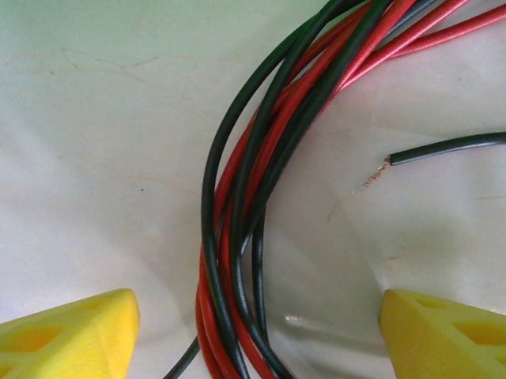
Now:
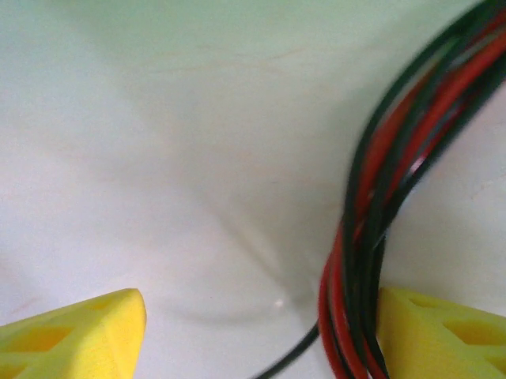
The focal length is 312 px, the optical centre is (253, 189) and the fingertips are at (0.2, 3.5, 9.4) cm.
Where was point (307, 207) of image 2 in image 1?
[179, 217]
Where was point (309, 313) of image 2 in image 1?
[193, 325]
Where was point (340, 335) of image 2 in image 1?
[210, 340]
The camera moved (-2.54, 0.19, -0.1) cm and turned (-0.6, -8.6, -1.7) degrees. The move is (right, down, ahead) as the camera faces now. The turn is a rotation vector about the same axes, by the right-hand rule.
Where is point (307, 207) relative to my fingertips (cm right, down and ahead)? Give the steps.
Same point in image 1: (179, 217)
Lens distortion: small
Corrected for the turn = (179, 217) rotated by (0.6, 8.6, 1.7) degrees = (226, 212)
Disparity in x = 226 - 307 = -81 px
Pixels from centre = 226 - 253 = -27 px
Depth = (focal length * move right - pixels from centre * move ahead) / disparity = (312 * (-2.54) - (-27) * (-0.1)) / (-81) = (-792.48 - 2.7) / (-81) = -795.18 / (-81) = 9.8 cm
Right of the camera = (x - centre x) * depth / focal length = (307 - 253) * 9.8 / 312 = 1.7 cm
Down from the camera = (y - centre y) * depth / focal length = (207 - 189) * 9.8 / 312 = 0.6 cm
From the fingertips = (right, down, depth) - fingertips = (1.7, 0.6, 9.8) - (0.2, 3.5, 9.4) = (1.5, -2.9, 0.4) cm
Between the fingers? no
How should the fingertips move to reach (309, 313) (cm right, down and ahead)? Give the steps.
Same point in image 1: (193, 325)
Lens distortion: small
Corrected for the turn = (193, 325) rotated by (0.6, 8.6, 1.7) degrees = (237, 318)
Disparity in x = 237 - 309 = -72 px
Pixels from centre = 237 - 253 = -16 px
Depth = (focal length * move right - pixels from centre * move ahead) / disparity = (312 * (-2.54) - (-16) * (-0.1)) / (-72) = (-792.48 - 1.6) / (-72) = -794.08 / (-72) = 11.0 cm
Right of the camera = (x - centre x) * depth / focal length = (309 - 253) * 11.0 / 312 = 2.0 cm
Down from the camera = (y - centre y) * depth / focal length = (313 - 189) * 11.0 / 312 = 4.4 cm
From the fingertips = (right, down, depth) - fingertips = (2.0, 4.4, 11.0) - (0.2, 3.5, 9.4) = (1.8, 0.9, 1.6) cm
Between the fingers? maybe
